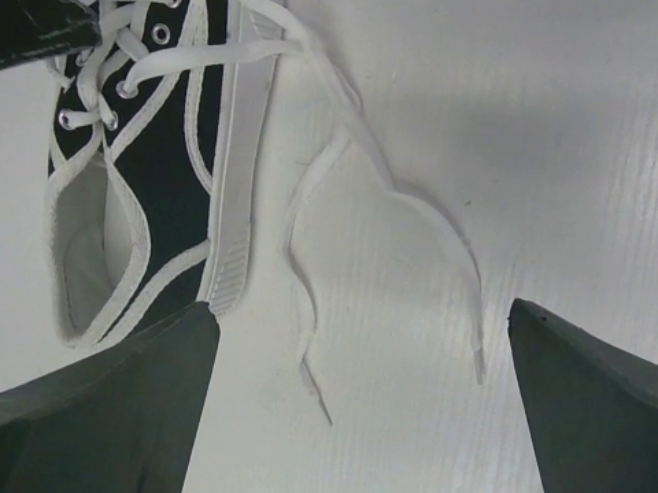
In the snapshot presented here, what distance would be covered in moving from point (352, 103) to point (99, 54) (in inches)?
4.48

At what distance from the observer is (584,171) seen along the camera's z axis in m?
0.23

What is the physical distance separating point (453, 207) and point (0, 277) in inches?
12.51

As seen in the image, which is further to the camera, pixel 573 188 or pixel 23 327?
pixel 23 327

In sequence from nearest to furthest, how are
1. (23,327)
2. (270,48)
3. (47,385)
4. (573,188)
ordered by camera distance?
1. (47,385)
2. (573,188)
3. (270,48)
4. (23,327)

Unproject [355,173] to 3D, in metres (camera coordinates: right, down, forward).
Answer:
(0.013, -0.037, 0.270)

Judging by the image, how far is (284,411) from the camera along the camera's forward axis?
32.0cm

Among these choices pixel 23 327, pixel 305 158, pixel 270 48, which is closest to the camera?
pixel 270 48

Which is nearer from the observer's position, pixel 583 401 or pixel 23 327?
pixel 583 401

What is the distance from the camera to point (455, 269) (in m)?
0.26

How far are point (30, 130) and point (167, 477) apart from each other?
297 millimetres

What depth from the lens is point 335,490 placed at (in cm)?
32.0

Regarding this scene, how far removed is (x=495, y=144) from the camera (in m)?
0.24

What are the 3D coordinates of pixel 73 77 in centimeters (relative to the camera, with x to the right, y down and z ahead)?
(-11.0, -7.3, 23.7)

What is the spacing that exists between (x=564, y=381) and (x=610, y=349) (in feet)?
0.04

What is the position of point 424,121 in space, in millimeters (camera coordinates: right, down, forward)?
(45, -60, 251)

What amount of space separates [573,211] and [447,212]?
0.06 meters

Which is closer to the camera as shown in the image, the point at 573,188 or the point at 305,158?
the point at 573,188

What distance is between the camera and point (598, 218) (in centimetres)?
23.2

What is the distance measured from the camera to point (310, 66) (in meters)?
0.27

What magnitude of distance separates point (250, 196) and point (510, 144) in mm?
137

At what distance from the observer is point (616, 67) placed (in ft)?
0.71

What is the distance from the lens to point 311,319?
0.30m
